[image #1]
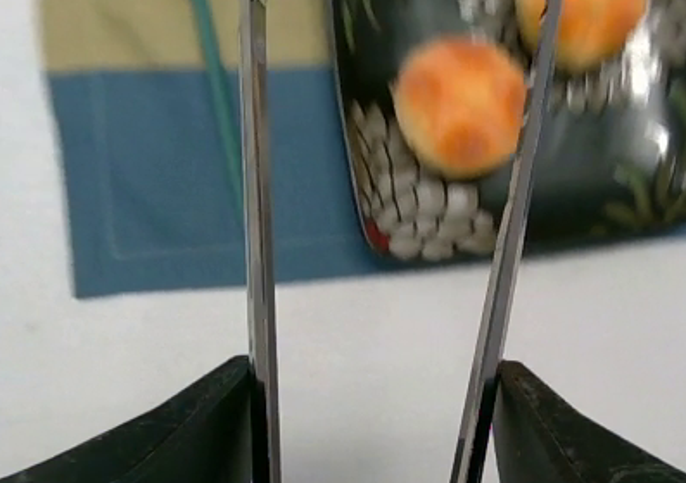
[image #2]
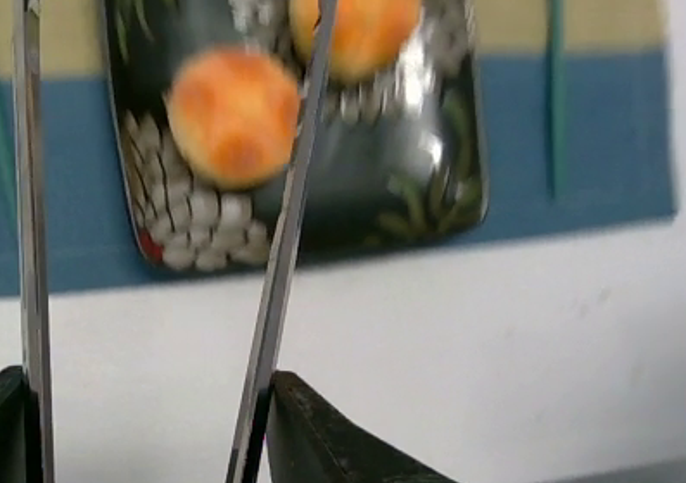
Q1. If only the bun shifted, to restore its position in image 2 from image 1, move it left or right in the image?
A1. left

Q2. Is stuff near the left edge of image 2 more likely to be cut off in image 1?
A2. no

